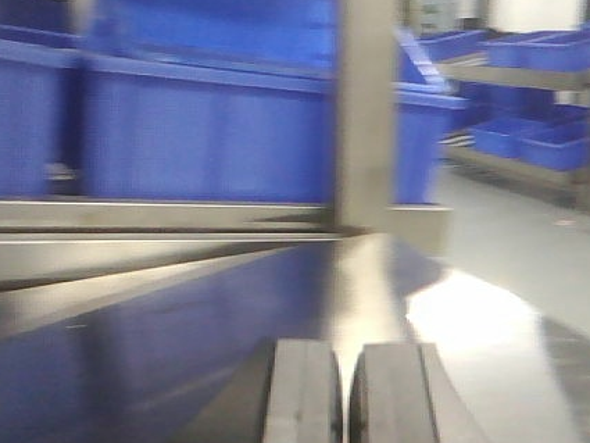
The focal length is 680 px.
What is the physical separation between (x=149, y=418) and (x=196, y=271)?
282 millimetres

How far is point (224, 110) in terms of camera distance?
29.20 inches

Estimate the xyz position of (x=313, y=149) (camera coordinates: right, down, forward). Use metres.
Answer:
(0.021, -0.083, 0.793)

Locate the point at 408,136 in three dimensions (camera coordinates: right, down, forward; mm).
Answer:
(137, -102, 825)

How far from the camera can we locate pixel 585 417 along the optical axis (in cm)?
38.6

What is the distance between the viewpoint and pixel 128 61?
69.2 centimetres

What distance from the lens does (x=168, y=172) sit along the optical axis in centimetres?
73.4

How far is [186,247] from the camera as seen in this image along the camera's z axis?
2.304 ft

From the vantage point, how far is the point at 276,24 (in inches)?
42.68

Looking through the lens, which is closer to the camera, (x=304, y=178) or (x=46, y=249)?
(x=46, y=249)

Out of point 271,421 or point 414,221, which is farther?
point 414,221

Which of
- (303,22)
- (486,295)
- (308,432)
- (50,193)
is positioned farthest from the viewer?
(303,22)

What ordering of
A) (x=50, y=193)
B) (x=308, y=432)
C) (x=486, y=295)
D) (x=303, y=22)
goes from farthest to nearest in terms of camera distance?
1. (x=303, y=22)
2. (x=50, y=193)
3. (x=486, y=295)
4. (x=308, y=432)

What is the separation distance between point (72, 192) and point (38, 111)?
8.9cm

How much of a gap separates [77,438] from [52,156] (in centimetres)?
39.7

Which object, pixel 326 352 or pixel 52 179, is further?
pixel 52 179

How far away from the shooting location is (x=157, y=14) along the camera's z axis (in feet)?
3.246

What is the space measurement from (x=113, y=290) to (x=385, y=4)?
16.10 inches

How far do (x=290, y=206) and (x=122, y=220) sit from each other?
18.6 centimetres

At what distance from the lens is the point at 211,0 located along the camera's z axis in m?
1.028

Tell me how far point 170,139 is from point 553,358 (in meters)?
0.442

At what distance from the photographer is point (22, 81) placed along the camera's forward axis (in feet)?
2.182

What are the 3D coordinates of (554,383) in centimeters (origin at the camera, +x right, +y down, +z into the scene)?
(16.2, 10.2, 42.3)
